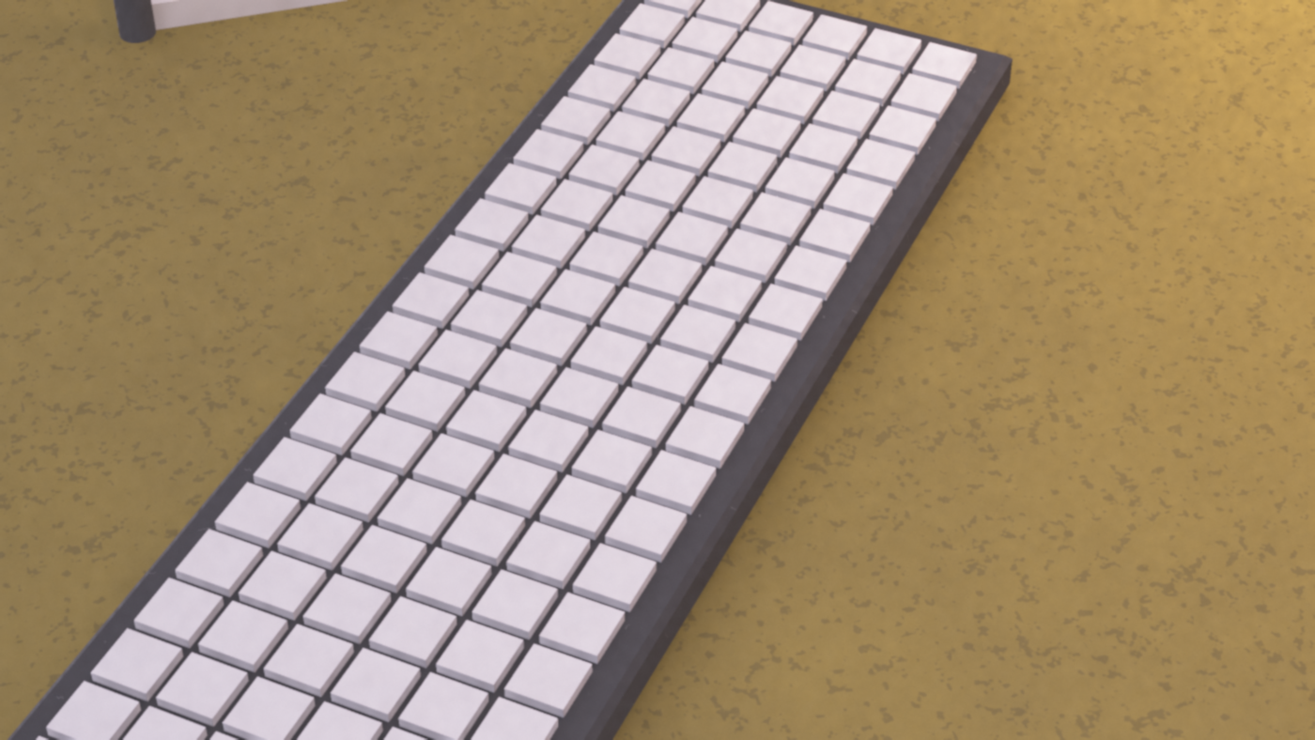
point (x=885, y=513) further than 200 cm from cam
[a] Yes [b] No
[b] No
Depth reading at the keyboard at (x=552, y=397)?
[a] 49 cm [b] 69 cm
[b] 69 cm
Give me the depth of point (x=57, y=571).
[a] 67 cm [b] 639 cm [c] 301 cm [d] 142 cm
[a] 67 cm
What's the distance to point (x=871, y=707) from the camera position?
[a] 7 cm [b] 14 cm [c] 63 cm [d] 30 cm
[c] 63 cm
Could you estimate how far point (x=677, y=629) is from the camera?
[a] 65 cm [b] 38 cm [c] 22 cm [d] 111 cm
[a] 65 cm
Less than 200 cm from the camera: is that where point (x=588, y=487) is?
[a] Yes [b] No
[a] Yes
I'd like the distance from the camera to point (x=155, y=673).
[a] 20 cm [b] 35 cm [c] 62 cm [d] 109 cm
[c] 62 cm
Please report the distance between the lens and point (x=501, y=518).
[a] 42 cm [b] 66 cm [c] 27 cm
[b] 66 cm
